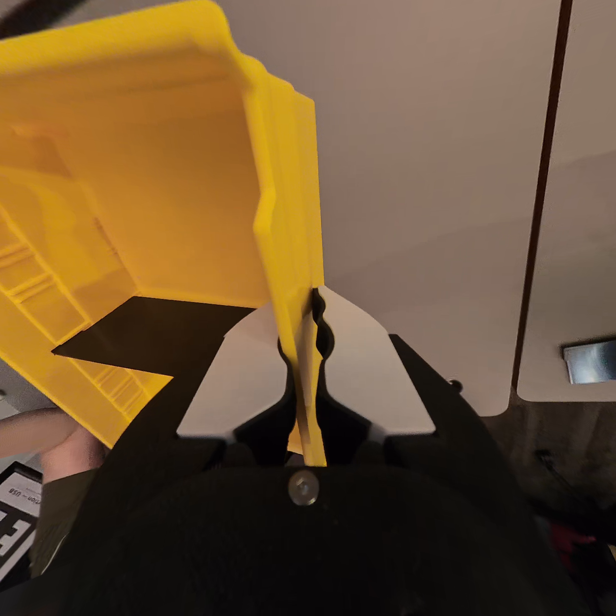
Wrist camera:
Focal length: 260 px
Which object lies further away from the lens, the spot at pixel <535, 213> or the spot at pixel <3, 126>?
[A] the spot at pixel <3, 126>
[B] the spot at pixel <535, 213>

B

I need the actual distance from the spot at pixel <409, 121> to the spot at pixel <432, 205>, not the on-screen one.
[A] 3 inches
[B] 1 inch
[C] 2 inches

A

please estimate depth for the spot at pixel <432, 205>
[A] 7 inches
[B] 10 inches
[C] 15 inches
[D] 22 inches

B

Which is nearer to us in this shot, the spot at pixel <98, 79> or the spot at pixel <361, 201>?
[A] the spot at pixel <98, 79>
[B] the spot at pixel <361, 201>

A

The spot at pixel <409, 121> or the spot at pixel <186, 346>: which one is farther away from the camera?
[A] the spot at pixel <409, 121>
[B] the spot at pixel <186, 346>

A

Length of the straight line joining the spot at pixel <98, 79> and the spot at pixel <3, 126>?
[A] 5 inches
[B] 9 inches
[C] 3 inches

A

How far is it from the spot at pixel <186, 346> over to the spot at pixel <361, 201>?
[A] 9 inches
[B] 16 inches

A

